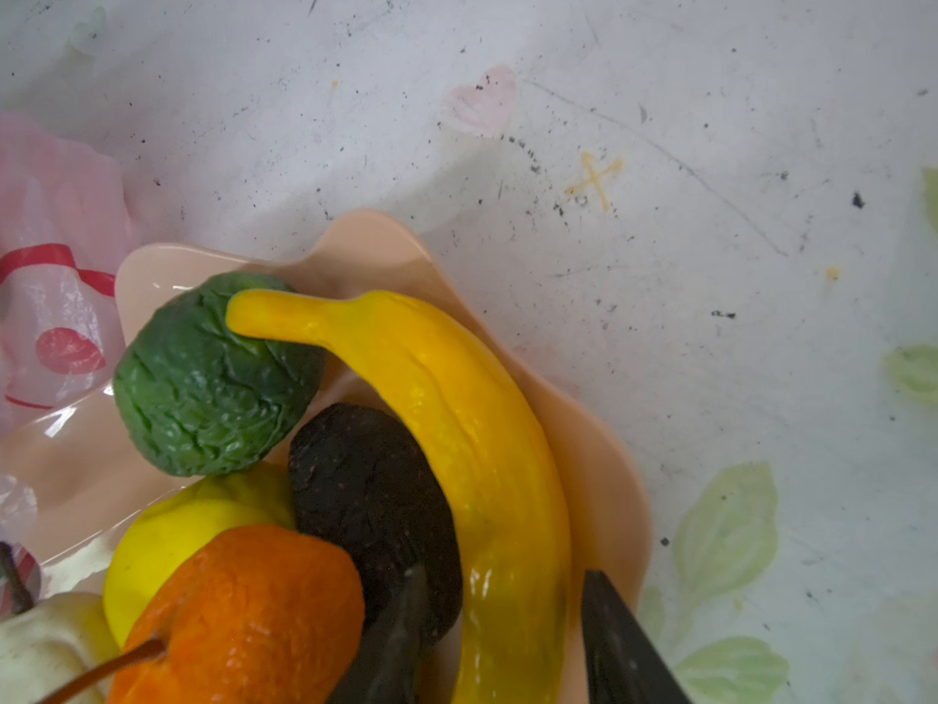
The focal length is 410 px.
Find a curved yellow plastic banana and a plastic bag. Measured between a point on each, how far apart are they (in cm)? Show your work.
Curved yellow plastic banana: pixel (425, 364), depth: about 9.4 cm
Plastic bag: pixel (36, 235), depth: about 15.7 cm
Offset in the image plane: about 16.9 cm
Depth offset = 15.7 - 9.4 = 6.3 cm
Distance = sqrt(offset in the image plane^2 + depth offset^2) = sqrt(16.9^2 + 6.3^2) = 18.0 cm
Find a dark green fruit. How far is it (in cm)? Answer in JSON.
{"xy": [212, 391], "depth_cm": 11.4}
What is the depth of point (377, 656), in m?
0.068
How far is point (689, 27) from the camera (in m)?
0.170
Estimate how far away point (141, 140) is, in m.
0.250
